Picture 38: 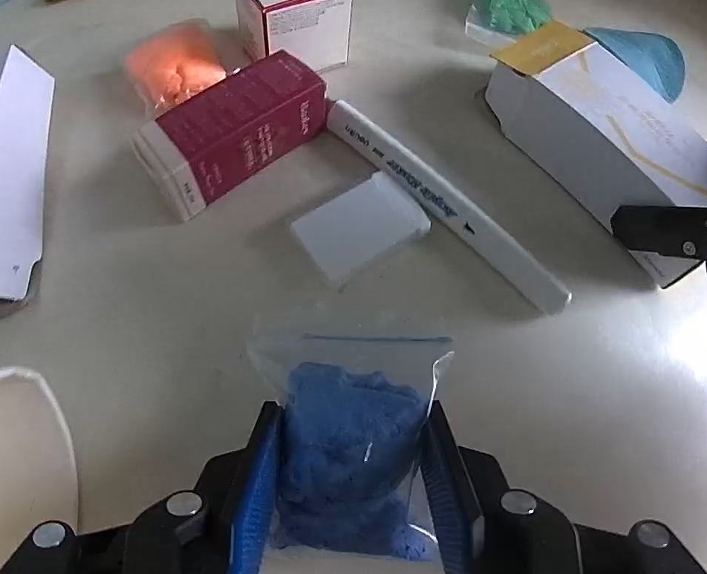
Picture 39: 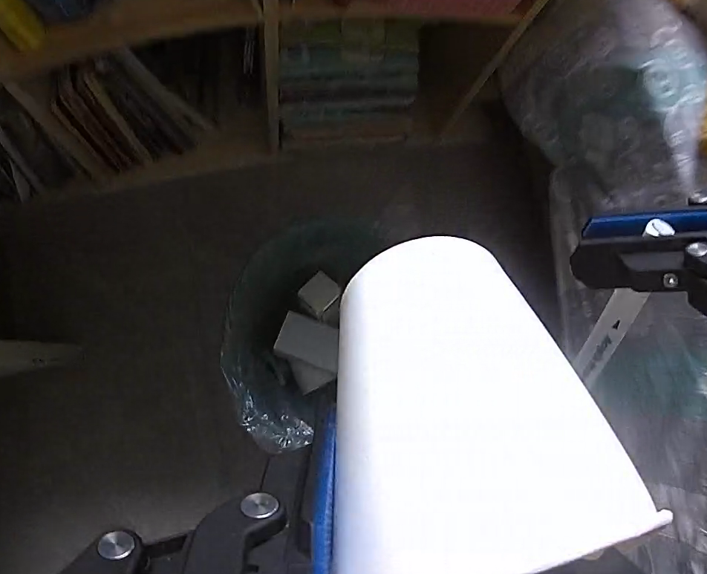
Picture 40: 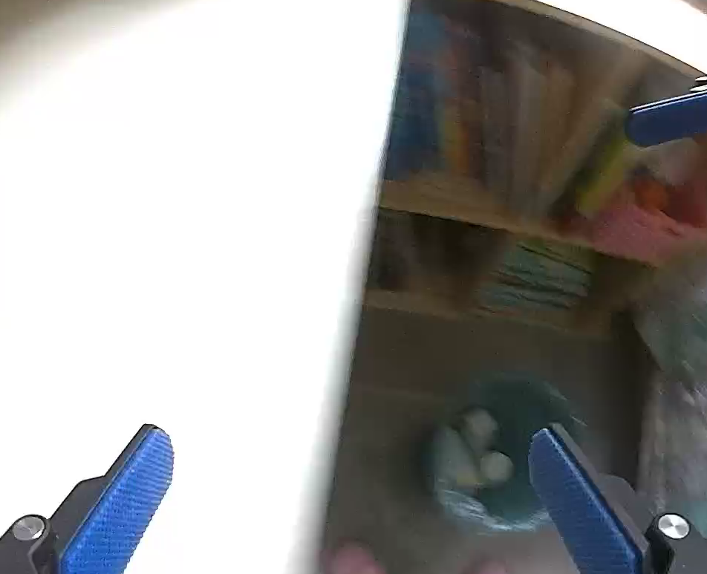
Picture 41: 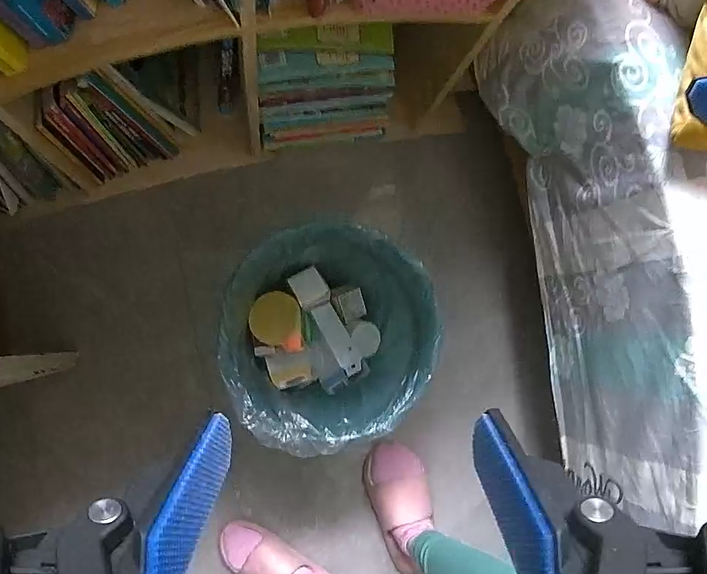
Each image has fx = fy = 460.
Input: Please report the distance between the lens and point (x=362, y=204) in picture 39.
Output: 78.0 cm.
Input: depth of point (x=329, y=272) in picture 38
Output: 14.9 cm.
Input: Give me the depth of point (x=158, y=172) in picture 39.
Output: 72.3 cm.
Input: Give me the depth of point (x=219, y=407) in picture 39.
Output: 68.5 cm.
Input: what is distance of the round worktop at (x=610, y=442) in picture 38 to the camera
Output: 13.6 cm.
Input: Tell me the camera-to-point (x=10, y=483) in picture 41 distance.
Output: 60.4 cm.
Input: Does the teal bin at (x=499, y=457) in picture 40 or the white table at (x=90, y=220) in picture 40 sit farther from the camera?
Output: The teal bin.
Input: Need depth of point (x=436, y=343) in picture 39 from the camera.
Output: 9.9 cm.
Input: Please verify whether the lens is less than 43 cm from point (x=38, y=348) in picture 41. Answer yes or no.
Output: No.
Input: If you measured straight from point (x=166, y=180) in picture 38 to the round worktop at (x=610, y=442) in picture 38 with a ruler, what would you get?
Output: 17.6 cm.
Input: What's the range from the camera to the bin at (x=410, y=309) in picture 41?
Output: 56.0 cm.
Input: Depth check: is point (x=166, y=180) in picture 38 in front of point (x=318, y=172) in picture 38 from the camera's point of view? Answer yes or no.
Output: Yes.
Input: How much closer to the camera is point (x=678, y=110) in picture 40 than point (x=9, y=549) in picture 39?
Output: 40.4 cm.
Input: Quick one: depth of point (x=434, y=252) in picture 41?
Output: 81.7 cm.
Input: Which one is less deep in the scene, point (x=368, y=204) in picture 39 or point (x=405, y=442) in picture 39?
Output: Point (x=405, y=442) in picture 39.
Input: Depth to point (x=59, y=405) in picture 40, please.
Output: 14.6 cm.
